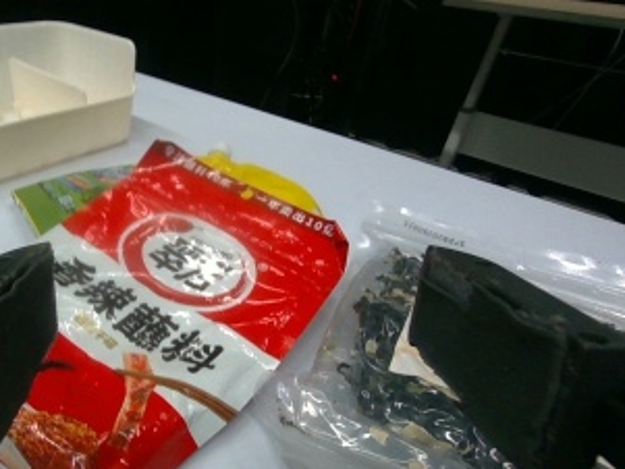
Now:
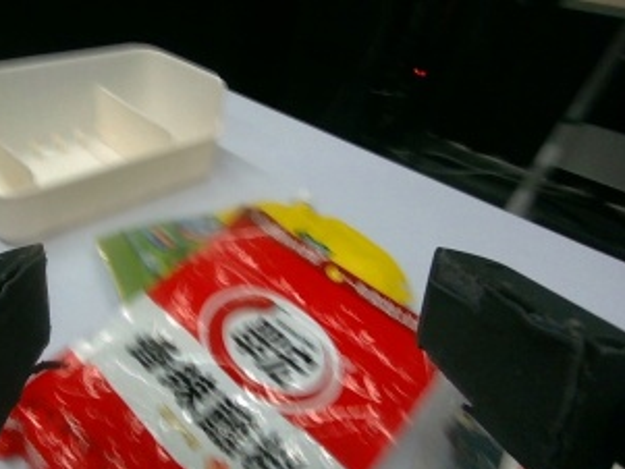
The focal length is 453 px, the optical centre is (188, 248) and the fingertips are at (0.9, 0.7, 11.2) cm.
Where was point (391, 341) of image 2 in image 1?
[304, 245]
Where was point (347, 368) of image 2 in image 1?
[261, 270]
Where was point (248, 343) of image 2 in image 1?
[164, 258]
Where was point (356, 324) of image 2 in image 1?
[269, 233]
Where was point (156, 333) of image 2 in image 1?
[73, 258]
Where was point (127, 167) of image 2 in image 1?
[41, 119]
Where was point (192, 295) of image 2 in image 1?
[107, 223]
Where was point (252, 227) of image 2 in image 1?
[165, 160]
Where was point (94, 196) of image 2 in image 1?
[8, 150]
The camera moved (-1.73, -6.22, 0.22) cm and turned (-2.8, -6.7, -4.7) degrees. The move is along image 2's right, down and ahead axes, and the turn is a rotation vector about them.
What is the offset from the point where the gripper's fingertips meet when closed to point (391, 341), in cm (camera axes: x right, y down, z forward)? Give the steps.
Same point in image 1: (304, 245)
Lens distortion: small
Without the rotation = (304, 245) rotated by (2.8, 6.7, 4.7) degrees = (363, 234)
Parallax in y = 234 - 341 = -107 px
Pixels from centre = 234 - 248 = -14 px
Depth = (focal length * move down - pixels from centre * move ahead) / parallax = (453 * (-6.22) - (-14) * 0.22) / (-107) = (-2817.66 - (-3.08)) / (-107) = -2814.58 / (-107) = 26.3 cm
Right of the camera ~ 12.0 cm
Down from the camera ~ 5.5 cm
Offset = (right, down, depth) - fingertips = (12.0, 5.5, 26.3) - (0.9, 0.7, 11.2) = (11.1, 4.8, 15.1) cm
Between the fingers? no
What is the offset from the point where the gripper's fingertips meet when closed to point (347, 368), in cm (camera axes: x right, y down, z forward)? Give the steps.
Same point in image 1: (261, 270)
Lens distortion: small
Without the rotation = (261, 270) rotated by (2.8, 6.7, 4.7) degrees = (315, 256)
Parallax in y = 256 - 368 = -112 px
Pixels from centre = 256 - 248 = 8 px
Depth = (focal length * move down - pixels from centre * move ahead) / parallax = (453 * (-6.22) - 8 * 0.22) / (-112) = (-2817.66 - 1.76) / (-112) = -2819.42 / (-112) = 25.2 cm
Right of the camera = (x - centre x) * depth / focal length = (347 - 188) * 25.2 / 453 = 8.8 cm
Down from the camera = (y - centre y) * depth / focal length = (368 - 248) * 25.2 / 453 = 6.7 cm
Offset = (right, down, depth) - fingertips = (8.8, 6.7, 25.2) - (0.9, 0.7, 11.2) = (7.9, 6.0, 14.0) cm
Between the fingers? no
